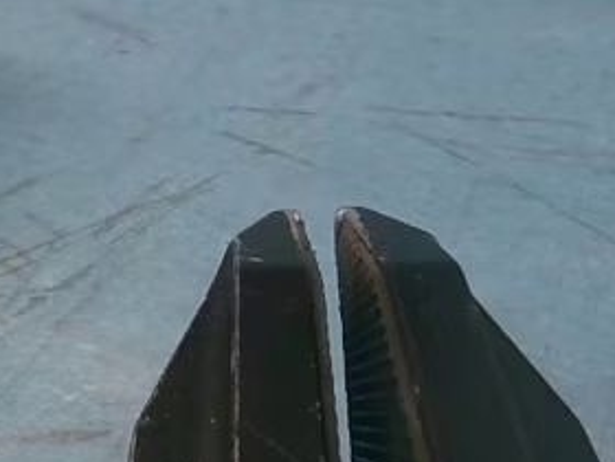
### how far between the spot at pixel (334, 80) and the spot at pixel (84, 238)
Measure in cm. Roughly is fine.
7 centimeters

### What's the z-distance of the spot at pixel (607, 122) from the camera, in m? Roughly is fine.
0.20 meters

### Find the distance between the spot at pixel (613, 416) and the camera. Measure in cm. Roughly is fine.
15 centimeters

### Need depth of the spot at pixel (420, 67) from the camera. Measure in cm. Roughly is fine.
22 centimeters

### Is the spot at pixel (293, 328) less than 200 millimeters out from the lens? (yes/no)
Yes

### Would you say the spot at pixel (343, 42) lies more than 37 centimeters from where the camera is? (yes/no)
No

